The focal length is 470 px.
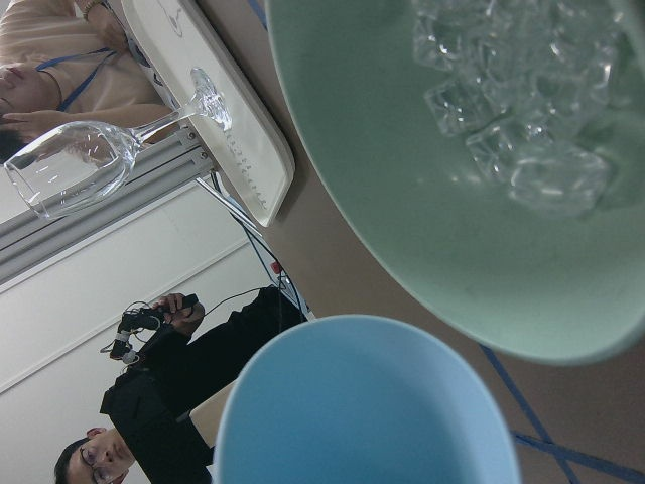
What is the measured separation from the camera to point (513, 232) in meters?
0.168

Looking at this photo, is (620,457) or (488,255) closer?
(488,255)

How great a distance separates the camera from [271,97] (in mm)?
348

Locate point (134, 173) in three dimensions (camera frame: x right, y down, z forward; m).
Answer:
(-0.252, -0.094, 0.626)

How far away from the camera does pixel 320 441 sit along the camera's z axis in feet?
0.575

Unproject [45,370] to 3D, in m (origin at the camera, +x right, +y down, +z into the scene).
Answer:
(-1.379, 0.626, 2.325)

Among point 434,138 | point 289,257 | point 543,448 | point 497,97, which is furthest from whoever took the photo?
point 289,257

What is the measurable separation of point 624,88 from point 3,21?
5.525ft

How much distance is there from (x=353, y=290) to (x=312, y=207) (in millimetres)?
92

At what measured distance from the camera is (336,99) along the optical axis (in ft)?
0.581

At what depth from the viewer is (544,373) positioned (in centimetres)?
24.4

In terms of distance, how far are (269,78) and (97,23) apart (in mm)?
1300

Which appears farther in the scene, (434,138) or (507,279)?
(434,138)

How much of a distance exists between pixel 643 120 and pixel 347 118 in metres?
0.097

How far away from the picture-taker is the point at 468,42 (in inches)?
6.07

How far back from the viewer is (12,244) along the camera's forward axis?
580 mm

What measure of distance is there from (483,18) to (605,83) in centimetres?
4.2

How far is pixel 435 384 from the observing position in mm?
170

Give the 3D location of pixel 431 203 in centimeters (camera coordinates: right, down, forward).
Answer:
(4.3, -1.6, 18.5)

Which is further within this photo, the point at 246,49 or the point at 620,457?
the point at 246,49

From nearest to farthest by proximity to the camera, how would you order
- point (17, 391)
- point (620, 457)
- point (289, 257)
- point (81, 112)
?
1. point (620, 457)
2. point (289, 257)
3. point (81, 112)
4. point (17, 391)

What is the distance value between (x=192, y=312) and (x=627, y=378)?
1.482 meters

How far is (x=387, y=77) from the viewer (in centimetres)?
17.7
